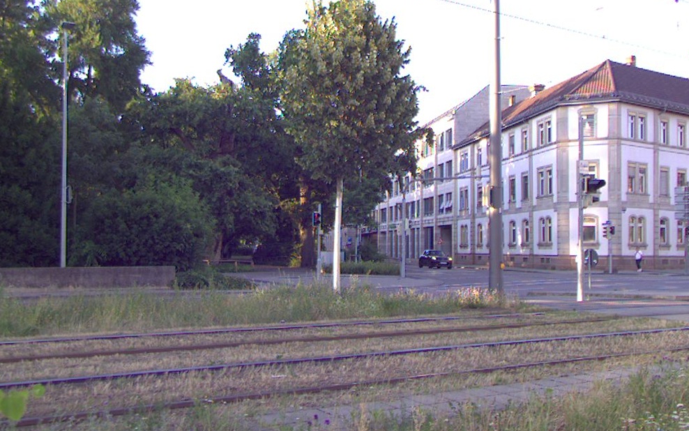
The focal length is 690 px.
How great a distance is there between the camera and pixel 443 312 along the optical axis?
13.9 metres

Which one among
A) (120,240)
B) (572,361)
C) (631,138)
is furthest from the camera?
(631,138)

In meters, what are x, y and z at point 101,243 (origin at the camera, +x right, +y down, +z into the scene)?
(-9.16, 1.03, 25.19)

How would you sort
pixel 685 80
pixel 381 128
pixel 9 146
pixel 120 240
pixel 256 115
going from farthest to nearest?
1. pixel 685 80
2. pixel 256 115
3. pixel 120 240
4. pixel 9 146
5. pixel 381 128

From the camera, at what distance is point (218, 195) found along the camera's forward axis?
1846 inches

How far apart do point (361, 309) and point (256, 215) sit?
92.5 feet

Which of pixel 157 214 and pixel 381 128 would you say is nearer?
pixel 381 128

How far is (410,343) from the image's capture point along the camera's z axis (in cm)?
940

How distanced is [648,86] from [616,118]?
7.28 meters

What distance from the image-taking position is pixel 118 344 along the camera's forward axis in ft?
28.4

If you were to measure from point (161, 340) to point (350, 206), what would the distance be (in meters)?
34.1

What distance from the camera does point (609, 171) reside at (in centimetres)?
5163

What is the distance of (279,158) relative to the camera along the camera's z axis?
53794 millimetres

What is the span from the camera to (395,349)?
8660mm

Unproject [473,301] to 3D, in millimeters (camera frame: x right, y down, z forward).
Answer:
(2834, 1856, 15528)

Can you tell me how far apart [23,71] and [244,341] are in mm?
43314

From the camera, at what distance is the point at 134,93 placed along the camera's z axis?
4913cm

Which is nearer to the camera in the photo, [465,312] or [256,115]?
[465,312]

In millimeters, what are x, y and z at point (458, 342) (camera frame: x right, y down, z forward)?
(1485, 1615, 9213)

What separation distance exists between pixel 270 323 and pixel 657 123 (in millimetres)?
52191

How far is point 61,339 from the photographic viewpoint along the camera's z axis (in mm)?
8736

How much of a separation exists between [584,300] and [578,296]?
40.5 inches

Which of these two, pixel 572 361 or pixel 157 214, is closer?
pixel 572 361
